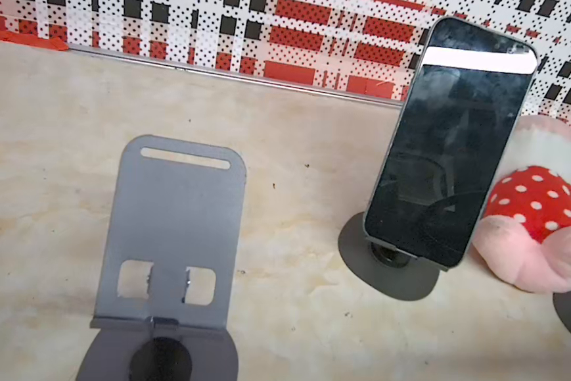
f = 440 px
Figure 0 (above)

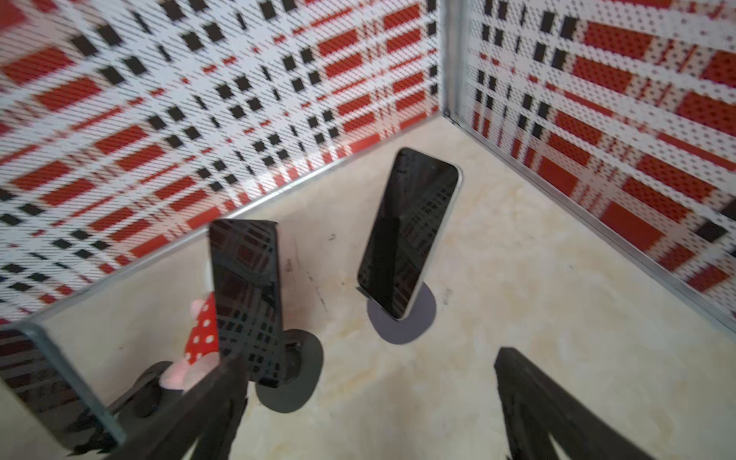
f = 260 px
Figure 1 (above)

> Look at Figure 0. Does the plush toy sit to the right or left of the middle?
Right
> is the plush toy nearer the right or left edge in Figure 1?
Left
